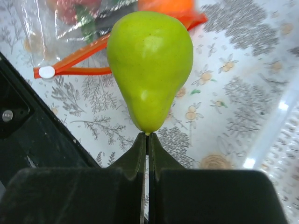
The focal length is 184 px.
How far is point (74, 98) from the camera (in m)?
0.285
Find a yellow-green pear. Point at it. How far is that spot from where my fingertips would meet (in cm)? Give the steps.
Where the fingertips would meet: at (148, 137), depth: about 14.9 cm
Yellow-green pear: at (149, 65), depth: about 12.7 cm
Ahead = object depth - fingertip depth = 12.7 - 14.9 = -2.2 cm
Right of the fingertips: about 0.1 cm
Down from the fingertips: about -5.3 cm
Distance = sqrt(ahead^2 + right^2 + down^2) = sqrt((-2.2)^2 + 0.1^2 + (-5.3)^2) = 5.7 cm
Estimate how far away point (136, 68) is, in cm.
12.9
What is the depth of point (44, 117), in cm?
29.2
